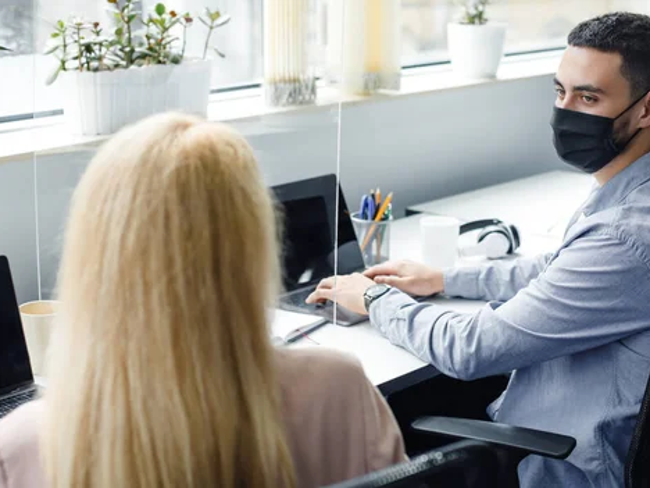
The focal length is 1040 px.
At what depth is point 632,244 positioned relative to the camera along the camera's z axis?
1.54 meters

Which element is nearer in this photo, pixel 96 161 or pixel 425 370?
pixel 96 161

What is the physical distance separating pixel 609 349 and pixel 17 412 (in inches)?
36.2

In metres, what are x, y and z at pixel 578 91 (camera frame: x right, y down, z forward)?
(0.43, -0.26, 1.73)

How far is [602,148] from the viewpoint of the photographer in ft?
5.62

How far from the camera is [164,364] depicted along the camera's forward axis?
927 millimetres

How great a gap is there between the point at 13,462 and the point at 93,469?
0.11 metres

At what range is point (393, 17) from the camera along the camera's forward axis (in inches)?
99.7

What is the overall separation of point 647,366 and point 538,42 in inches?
81.3

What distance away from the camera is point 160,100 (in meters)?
1.78

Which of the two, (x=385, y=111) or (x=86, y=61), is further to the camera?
(x=385, y=111)

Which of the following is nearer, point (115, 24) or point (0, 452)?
point (0, 452)

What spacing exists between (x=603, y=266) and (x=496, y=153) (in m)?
1.48

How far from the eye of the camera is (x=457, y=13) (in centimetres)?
304

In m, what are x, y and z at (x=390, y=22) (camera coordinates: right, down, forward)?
(0.16, -0.54, 2.53)

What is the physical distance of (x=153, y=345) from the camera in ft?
3.04

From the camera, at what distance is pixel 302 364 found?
1.05 m

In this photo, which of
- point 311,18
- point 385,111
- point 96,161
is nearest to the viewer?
point 96,161

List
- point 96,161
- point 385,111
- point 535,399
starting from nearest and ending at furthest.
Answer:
point 96,161 → point 535,399 → point 385,111

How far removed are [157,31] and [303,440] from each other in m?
1.05

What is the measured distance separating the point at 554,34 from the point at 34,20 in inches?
85.9

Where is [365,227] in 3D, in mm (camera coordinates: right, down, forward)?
(85, -35, 2151)

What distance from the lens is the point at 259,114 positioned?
192cm
